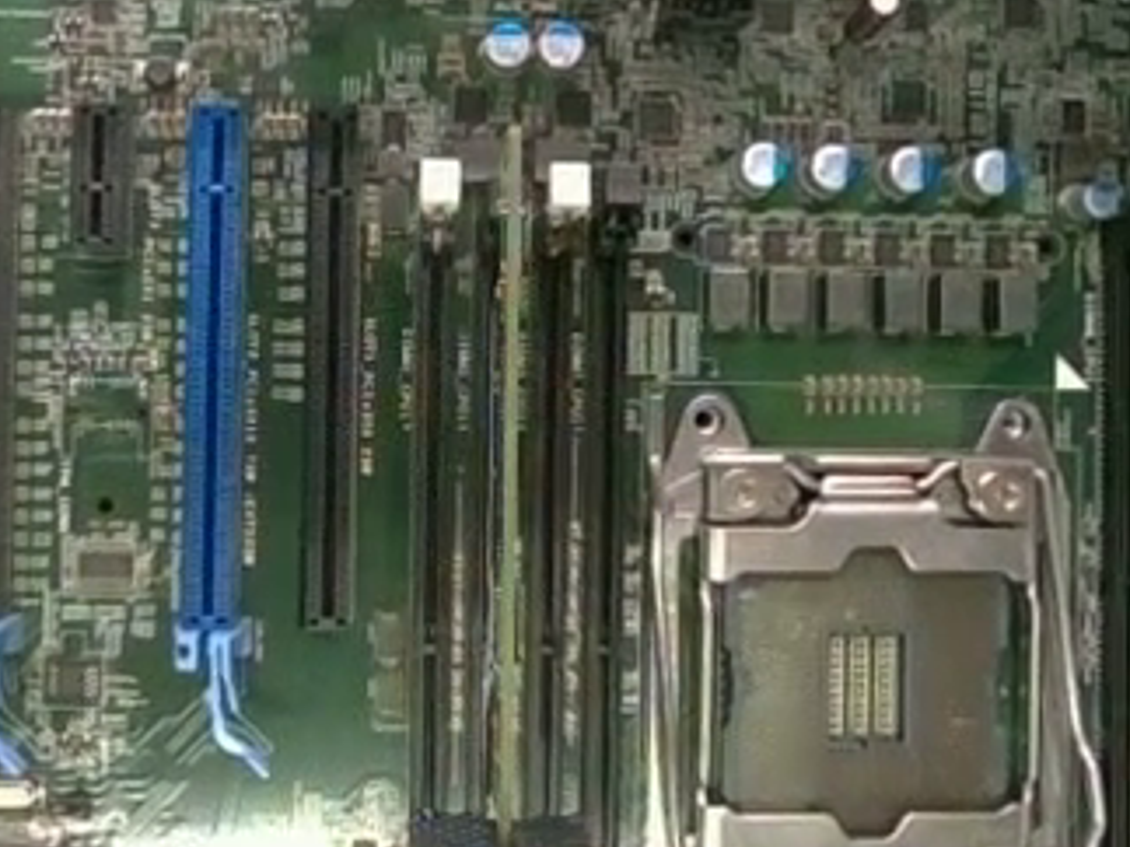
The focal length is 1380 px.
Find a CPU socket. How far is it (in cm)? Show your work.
Pixel: (869, 733)
Endpoints: (652, 677), (1079, 687)
Apparent span = sqrt((1079 - 652)^2 + (687 - 677)^2) = 427 px
Actual span ≈ 7.7 cm
Depth = focal length * actual span / apparent span = 1380 * 7.7 / 427 = 24.9 cm
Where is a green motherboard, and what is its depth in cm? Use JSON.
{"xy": [526, 236], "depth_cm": 24.4}
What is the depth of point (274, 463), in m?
0.245
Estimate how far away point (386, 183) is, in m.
0.247
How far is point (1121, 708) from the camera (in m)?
0.243
